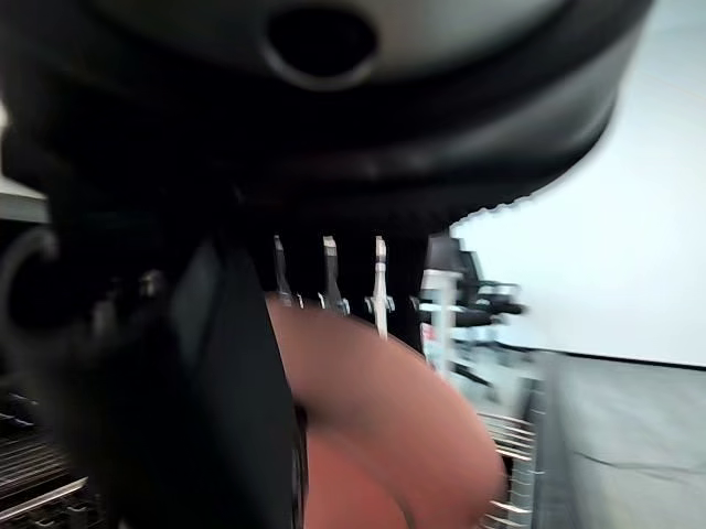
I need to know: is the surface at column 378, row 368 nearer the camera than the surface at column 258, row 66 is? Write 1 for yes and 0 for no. 0
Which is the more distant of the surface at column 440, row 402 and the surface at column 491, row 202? surface at column 440, row 402
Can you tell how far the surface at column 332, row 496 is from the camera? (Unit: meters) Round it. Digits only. 0.09
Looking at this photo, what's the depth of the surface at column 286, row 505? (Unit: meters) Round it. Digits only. 0.07
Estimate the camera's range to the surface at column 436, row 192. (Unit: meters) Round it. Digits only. 0.06
